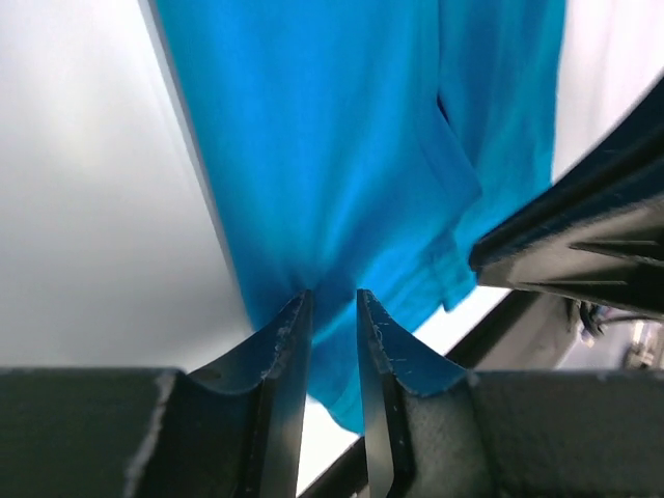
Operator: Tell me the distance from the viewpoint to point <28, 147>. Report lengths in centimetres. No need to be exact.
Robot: 9 centimetres
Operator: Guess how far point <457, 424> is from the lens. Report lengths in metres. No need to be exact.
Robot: 0.04 metres
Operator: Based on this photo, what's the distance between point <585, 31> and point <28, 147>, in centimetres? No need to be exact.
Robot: 32 centimetres
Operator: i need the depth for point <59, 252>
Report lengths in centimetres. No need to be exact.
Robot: 9 centimetres
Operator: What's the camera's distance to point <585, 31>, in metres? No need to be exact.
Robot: 0.27 metres
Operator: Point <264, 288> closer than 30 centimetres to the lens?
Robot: Yes
